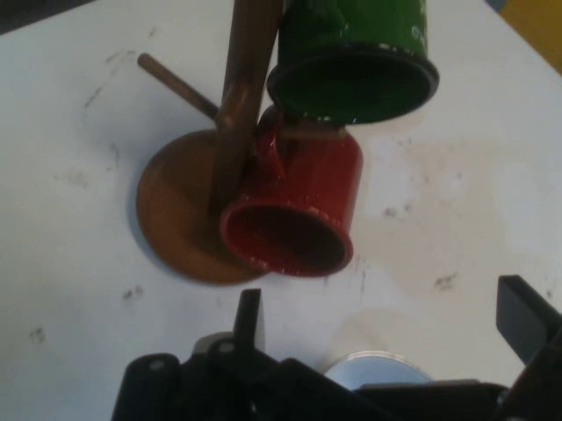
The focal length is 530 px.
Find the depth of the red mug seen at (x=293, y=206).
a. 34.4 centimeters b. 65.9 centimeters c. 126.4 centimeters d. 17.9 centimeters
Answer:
a. 34.4 centimeters
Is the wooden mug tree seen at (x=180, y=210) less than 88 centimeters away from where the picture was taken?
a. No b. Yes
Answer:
b. Yes
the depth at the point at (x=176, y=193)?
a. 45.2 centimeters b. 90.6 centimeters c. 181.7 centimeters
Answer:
a. 45.2 centimeters
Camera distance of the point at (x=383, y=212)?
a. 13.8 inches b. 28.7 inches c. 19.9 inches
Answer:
c. 19.9 inches
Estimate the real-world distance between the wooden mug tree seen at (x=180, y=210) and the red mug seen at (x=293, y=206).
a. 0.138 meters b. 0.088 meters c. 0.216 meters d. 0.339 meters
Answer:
a. 0.138 meters
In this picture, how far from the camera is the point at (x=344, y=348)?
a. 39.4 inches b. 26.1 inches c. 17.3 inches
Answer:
c. 17.3 inches
